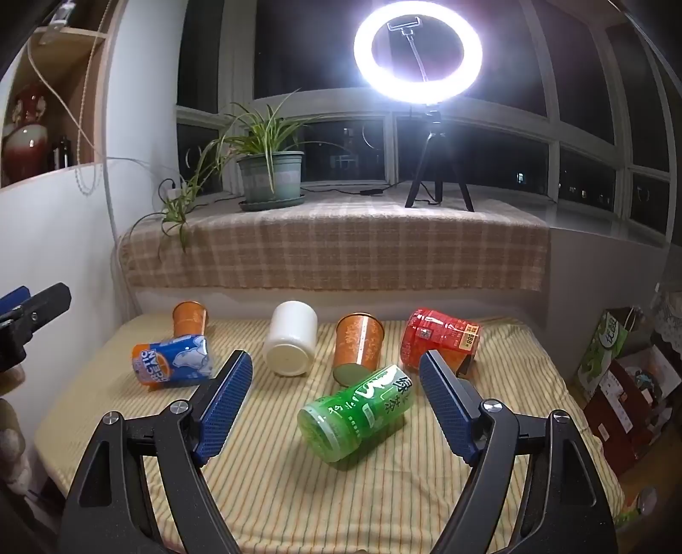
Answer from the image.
<question>does the blue cup located at x=173, y=360 sit further than 0.18 metres away from the lens
(Y/N)</question>
<answer>Y</answer>
<question>does the red cup located at x=439, y=339 sit further than 0.38 metres away from the lens
(Y/N)</question>
<answer>N</answer>
<question>does the green cup located at x=356, y=413 sit further than 0.53 metres away from the lens
(Y/N)</question>
<answer>N</answer>
<question>does the orange cup located at x=357, y=346 sit further than 0.8 metres away from the lens
(Y/N)</question>
<answer>N</answer>
<question>does the white cup located at x=291, y=343 sit further than 0.6 metres away from the lens
(Y/N)</question>
<answer>N</answer>
<question>does pixel x=265, y=72 sit further than 0.4 metres away from the lens
(Y/N)</question>
<answer>Y</answer>
<question>From where this photo was taken, how far away is pixel x=216, y=317 (m)?</question>
<answer>0.514 metres</answer>
<question>Pick the nearer of pixel x=561, y=286 and pixel x=293, y=392.</question>
<answer>pixel x=293, y=392</answer>
